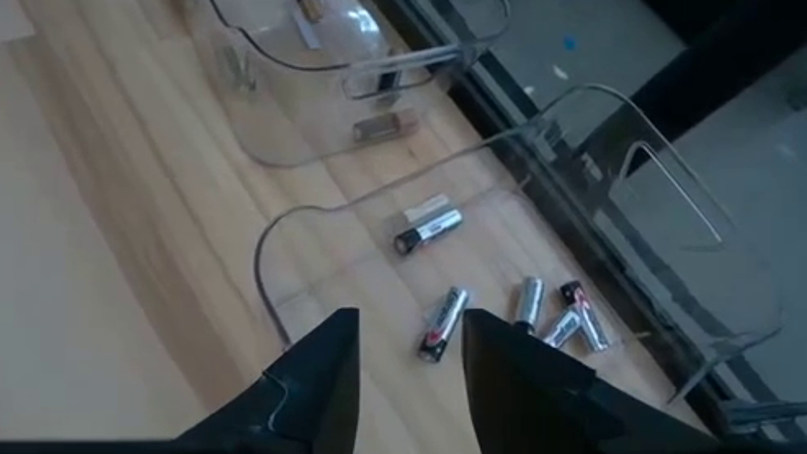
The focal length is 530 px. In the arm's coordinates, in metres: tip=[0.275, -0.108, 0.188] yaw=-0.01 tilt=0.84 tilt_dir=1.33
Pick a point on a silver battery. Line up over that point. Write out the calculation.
Silver battery: at (566, 327)
Spot straight below the gripper: (285, 434)
Offset right in the picture ≈ 0.181 m
Offset up in the picture ≈ 0.071 m
Picture right, in the arm's axes = (cos(yaw), sin(yaw)) = (cos(-0.01), sin(-0.01)) = (1.000, -0.010)
Picture up, in the arm's axes = (-sin(yaw), cos(yaw)) = (0.010, 1.000)
Move = offset right × picture right + offset up × picture up = 0.181 × (1.000, -0.010) + 0.071 × (0.010, 1.000) = (0.182, 0.069) m
New position = tip + move = (0.275, -0.108) + (0.182, 0.069) = (0.457, -0.039) m
Distance to move = √(0.182² + 0.069²) = 0.195 m
Lined up to begin with (within 0.02 m)? 0.195 ≥ 0.02, so no
